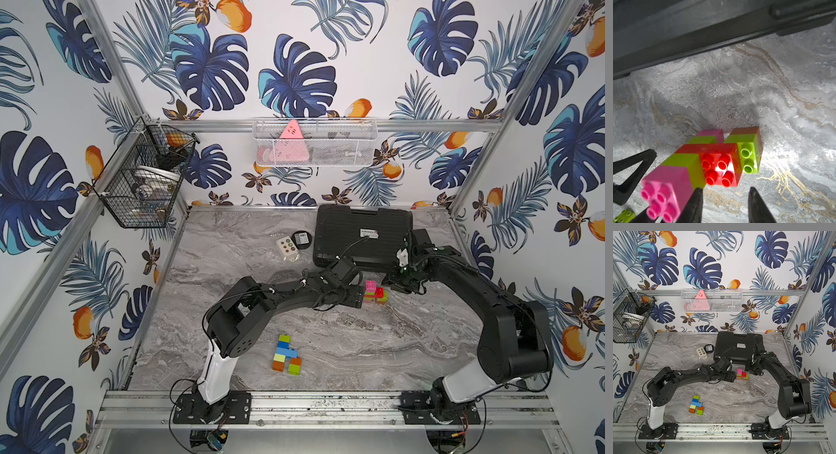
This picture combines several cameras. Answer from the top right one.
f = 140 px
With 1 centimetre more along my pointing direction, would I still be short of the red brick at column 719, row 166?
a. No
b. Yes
b
